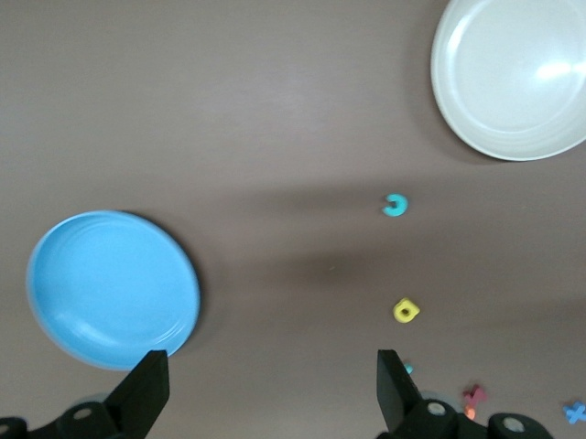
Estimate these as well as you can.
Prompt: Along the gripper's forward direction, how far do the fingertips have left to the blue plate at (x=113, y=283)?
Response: Close to 26 cm.

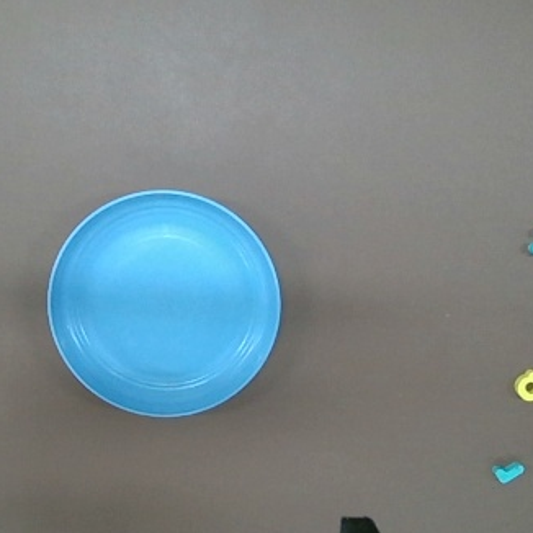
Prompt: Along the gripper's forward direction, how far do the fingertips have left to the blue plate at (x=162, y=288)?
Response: Close to 40 cm.

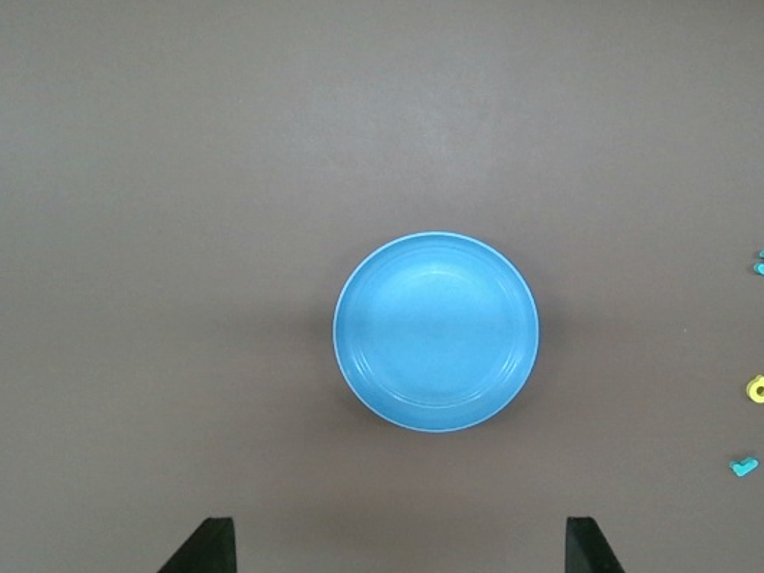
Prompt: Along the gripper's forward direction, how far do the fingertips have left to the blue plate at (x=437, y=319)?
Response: Close to 40 cm.

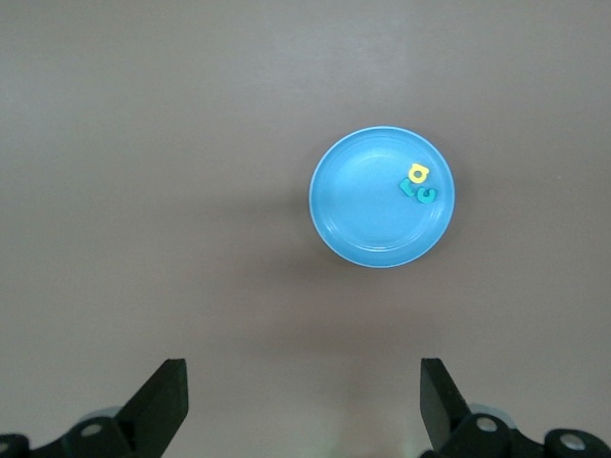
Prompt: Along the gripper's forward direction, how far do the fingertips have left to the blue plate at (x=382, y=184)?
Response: Close to 40 cm.

